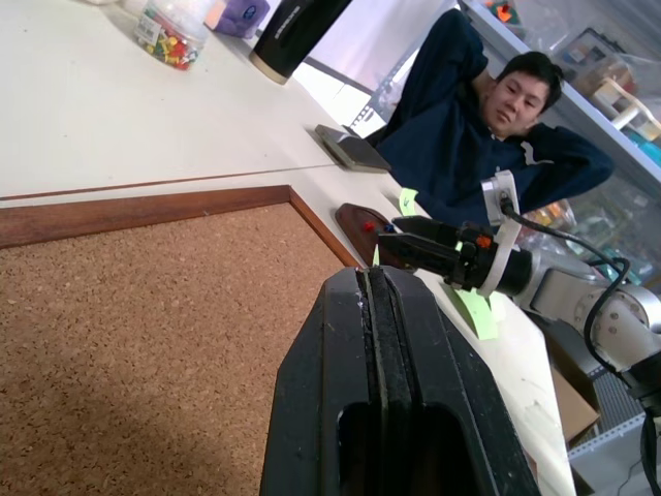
<question>Give me the depth of the spot at pixel x=115, y=245. Roughly is fine. Tell me briefly.</question>
<answer>Approximately 186 mm.</answer>
<question>Give me the depth of the spot at pixel x=76, y=413. Roughly is fine. Tell me briefly.</question>
<answer>Approximately 128 mm.</answer>
<question>Give me the depth of the spot at pixel x=127, y=433. Roughly is fine. Tell me briefly.</question>
<answer>Approximately 135 mm.</answer>
<question>Give me the depth of the spot at pixel x=469, y=389. Roughly is fine. Tell me briefly.</question>
<answer>Approximately 60 mm.</answer>
<question>Give me the depth of the spot at pixel x=302, y=204. Roughly is fine. Tell me briefly.</question>
<answer>Approximately 348 mm.</answer>
<question>Give me the depth of the spot at pixel x=176, y=18. Roughly is fine. Tell me briefly.</question>
<answer>Approximately 384 mm.</answer>
<question>what depth is the spot at pixel x=324, y=207 at
Roughly is fine. Tell me briefly.</question>
<answer>Roughly 418 mm from the viewpoint.</answer>
<question>Say how far the spot at pixel x=127, y=433 is from the spot at pixel x=324, y=207. Roughly is fine. Tell me briefly.</question>
<answer>roughly 309 mm</answer>
